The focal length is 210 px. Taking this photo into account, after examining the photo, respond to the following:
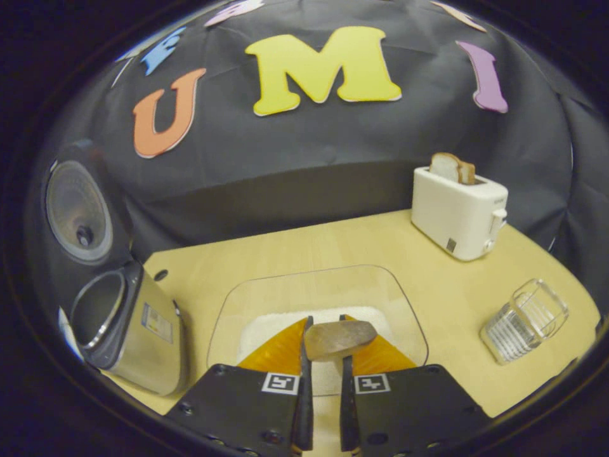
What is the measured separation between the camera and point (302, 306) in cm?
32.1

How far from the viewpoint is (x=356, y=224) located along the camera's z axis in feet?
1.784

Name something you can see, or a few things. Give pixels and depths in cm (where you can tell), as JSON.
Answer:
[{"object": "glass bowl", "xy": [316, 277]}, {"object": "wooden spoon", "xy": [339, 339], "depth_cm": 9.1}, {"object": "white toaster", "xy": [458, 212], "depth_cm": 31.2}, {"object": "white rice", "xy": [268, 325]}, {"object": "wooden table", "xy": [302, 244], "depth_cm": 49.8}, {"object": "cooker", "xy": [128, 327]}]

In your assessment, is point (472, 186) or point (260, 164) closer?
point (472, 186)

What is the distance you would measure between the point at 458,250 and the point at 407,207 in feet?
0.822

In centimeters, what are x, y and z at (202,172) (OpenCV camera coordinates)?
(-28.4, -17.9, 51.2)

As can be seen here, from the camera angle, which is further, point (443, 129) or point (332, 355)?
point (443, 129)

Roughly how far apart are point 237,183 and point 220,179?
0.170ft

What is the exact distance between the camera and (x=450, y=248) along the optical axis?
1.157ft

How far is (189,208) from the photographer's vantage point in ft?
1.896

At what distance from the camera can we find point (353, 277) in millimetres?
365

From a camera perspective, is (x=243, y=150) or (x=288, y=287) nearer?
(x=288, y=287)

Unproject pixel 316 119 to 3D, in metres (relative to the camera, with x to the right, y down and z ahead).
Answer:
(0.022, -0.291, 0.427)

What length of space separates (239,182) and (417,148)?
0.459 m

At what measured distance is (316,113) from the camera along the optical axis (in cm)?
41.9

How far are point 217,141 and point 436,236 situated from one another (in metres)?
0.591

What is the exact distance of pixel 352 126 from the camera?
42.5 cm

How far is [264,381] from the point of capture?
5.9 centimetres
